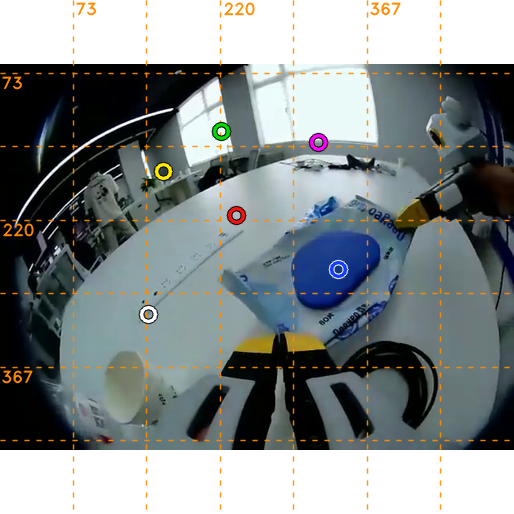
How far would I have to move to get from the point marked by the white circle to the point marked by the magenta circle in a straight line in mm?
2406 mm.
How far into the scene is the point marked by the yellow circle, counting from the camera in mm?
3981 mm.
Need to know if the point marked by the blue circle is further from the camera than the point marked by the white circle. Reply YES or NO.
NO.
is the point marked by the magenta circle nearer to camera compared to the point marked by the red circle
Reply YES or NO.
NO.
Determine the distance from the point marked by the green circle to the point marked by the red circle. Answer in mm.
3169 mm.
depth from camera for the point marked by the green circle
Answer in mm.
2386 mm.
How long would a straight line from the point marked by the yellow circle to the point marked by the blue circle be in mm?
5973 mm.
